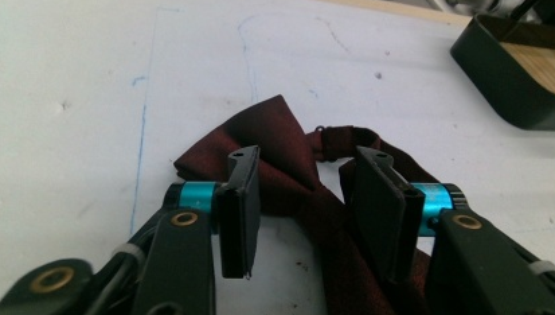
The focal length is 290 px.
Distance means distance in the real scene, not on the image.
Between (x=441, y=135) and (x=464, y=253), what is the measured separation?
0.14 metres

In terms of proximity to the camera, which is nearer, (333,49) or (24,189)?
(24,189)

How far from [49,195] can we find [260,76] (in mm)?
115

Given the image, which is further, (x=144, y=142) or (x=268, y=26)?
(x=268, y=26)

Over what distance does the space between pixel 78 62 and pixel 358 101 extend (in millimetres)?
152

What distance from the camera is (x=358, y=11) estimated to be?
0.824 ft

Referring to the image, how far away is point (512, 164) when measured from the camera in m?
0.18

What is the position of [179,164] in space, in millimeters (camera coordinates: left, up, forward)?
(36, -3, 107)

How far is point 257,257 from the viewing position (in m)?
0.11

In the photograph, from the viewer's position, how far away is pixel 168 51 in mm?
164

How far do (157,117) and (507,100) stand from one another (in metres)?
0.23

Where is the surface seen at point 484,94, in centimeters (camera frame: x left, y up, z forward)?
(-15.6, 4.7, 21.7)

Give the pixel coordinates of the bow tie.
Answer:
(290, 154)

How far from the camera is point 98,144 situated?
12.1cm

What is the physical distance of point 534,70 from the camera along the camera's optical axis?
242mm

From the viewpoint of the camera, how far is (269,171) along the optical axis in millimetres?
101

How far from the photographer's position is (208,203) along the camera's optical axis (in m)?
0.07
